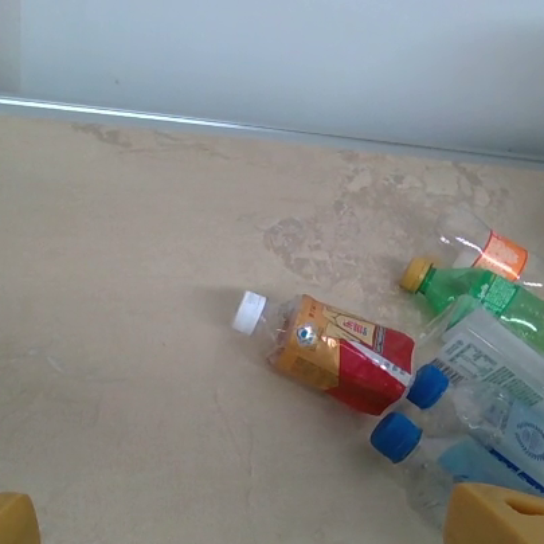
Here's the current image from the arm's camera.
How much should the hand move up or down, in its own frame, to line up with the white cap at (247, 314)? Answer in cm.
down by 8.9
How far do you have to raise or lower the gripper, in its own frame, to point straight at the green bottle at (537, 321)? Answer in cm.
down by 12.4
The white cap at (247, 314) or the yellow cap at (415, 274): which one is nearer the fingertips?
white cap
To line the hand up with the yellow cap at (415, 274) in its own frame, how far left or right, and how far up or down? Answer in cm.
right by 16.3, then down by 10.1
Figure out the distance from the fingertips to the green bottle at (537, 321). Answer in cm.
43.5
